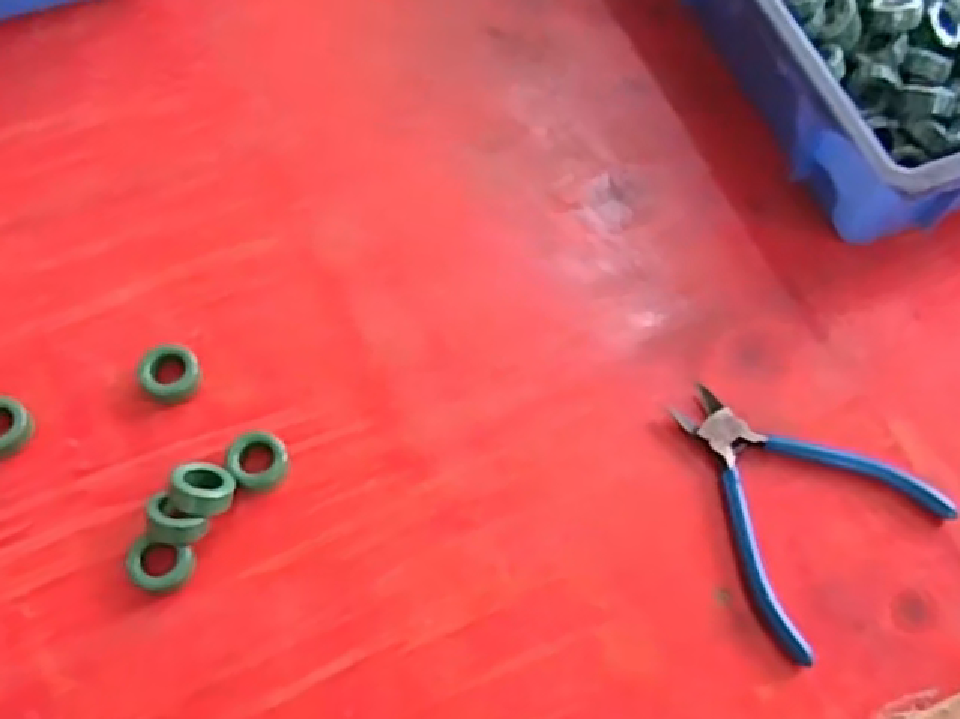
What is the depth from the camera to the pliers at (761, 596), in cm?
49.4
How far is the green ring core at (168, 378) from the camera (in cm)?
50.4
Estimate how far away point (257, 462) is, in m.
0.479
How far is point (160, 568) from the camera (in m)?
0.458
